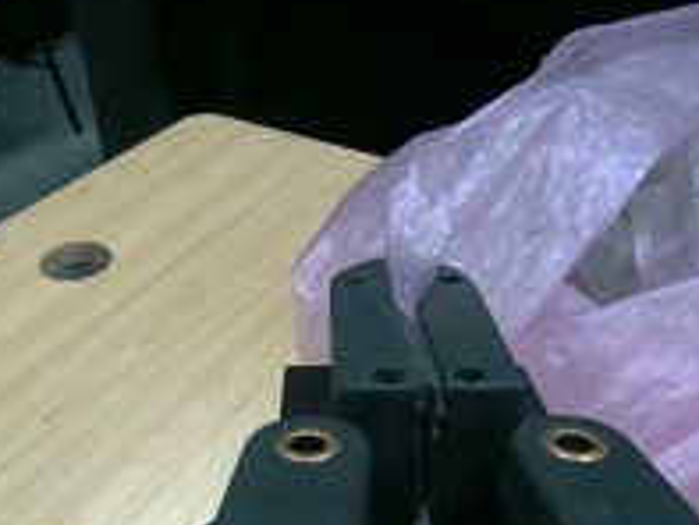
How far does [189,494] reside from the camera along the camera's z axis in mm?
367

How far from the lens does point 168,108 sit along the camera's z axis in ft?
5.47

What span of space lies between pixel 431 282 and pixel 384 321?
2.5cm

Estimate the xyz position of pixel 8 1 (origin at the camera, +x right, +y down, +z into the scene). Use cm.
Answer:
(-82.3, -62.7, 188.2)

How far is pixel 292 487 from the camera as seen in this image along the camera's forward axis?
0.07m

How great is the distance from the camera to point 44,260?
53.1 centimetres

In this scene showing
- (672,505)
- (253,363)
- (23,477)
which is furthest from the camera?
(253,363)

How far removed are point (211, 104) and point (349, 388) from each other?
1.62 m

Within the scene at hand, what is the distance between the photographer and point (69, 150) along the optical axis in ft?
6.86

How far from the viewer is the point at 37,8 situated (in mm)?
2394

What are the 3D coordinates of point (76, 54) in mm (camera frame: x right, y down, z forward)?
(-903, -682, 2570)

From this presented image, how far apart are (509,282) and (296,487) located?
101 millimetres

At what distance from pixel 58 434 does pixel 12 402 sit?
0.04 meters

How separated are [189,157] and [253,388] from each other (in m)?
0.29

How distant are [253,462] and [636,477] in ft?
0.12

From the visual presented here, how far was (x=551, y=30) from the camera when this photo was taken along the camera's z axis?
1.19 metres

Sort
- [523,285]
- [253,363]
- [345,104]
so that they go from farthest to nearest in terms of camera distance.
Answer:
1. [345,104]
2. [253,363]
3. [523,285]

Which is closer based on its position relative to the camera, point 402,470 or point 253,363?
point 402,470

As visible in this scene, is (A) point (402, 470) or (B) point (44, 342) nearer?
(A) point (402, 470)

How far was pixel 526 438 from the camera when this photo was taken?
0.250 feet

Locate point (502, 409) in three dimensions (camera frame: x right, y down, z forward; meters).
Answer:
(0.017, 0.016, 0.084)

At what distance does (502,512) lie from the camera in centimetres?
8.1
